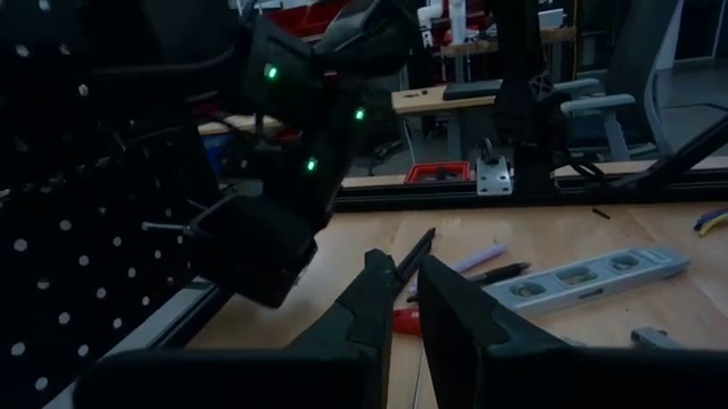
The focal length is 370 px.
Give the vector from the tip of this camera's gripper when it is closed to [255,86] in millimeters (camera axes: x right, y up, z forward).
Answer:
(-98, 115, 181)

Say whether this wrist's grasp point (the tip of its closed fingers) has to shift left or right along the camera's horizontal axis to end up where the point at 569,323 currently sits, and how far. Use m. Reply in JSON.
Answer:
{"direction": "right", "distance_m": 0.166}

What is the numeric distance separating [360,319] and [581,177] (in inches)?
23.16

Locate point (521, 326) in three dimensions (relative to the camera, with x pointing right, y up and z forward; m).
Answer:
(0.027, -0.021, 0.064)

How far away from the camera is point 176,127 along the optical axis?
40.1 cm

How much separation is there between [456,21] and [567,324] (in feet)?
7.97

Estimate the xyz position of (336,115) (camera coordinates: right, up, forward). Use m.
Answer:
(-0.027, 0.082, 0.327)

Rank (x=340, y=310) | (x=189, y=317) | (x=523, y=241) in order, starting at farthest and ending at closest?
1. (x=523, y=241)
2. (x=189, y=317)
3. (x=340, y=310)

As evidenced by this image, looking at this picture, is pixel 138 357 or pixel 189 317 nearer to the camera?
pixel 138 357

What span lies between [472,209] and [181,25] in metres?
0.44

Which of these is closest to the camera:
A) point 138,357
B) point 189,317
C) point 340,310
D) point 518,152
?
point 138,357

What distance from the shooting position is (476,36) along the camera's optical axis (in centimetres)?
231.7

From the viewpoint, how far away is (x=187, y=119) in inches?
16.38

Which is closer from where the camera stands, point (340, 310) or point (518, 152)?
point (340, 310)

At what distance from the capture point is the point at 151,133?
1.214 feet

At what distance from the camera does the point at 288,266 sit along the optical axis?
1.107 ft

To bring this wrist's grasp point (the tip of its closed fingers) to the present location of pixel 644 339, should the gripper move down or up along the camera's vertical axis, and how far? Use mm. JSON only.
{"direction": "down", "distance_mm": 80}

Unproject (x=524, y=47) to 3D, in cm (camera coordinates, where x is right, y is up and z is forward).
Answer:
(19.7, 20.1, 45.5)

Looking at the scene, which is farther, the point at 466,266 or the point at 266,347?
the point at 466,266

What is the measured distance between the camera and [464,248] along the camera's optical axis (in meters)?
0.46

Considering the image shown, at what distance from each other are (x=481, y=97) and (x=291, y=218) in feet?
5.33

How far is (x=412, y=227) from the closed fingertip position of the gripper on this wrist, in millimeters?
434

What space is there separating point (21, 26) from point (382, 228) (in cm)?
42.8

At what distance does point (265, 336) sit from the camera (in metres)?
0.36

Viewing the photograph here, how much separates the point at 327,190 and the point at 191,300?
20.1cm

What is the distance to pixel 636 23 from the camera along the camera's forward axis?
1.51 meters

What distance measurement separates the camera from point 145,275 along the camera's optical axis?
1.156 ft
